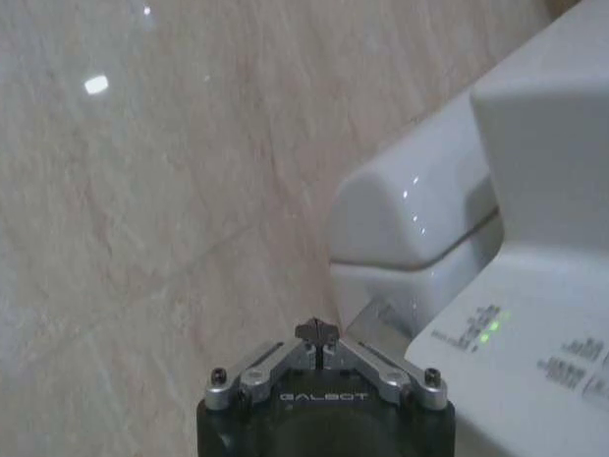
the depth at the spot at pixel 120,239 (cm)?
~30.6 cm

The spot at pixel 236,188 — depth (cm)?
~34.9 cm

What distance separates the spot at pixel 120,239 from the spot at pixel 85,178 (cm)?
~5.3 cm

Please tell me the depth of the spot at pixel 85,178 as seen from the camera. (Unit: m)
~0.299 m

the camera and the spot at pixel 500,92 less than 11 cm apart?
no

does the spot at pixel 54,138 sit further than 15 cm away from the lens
yes

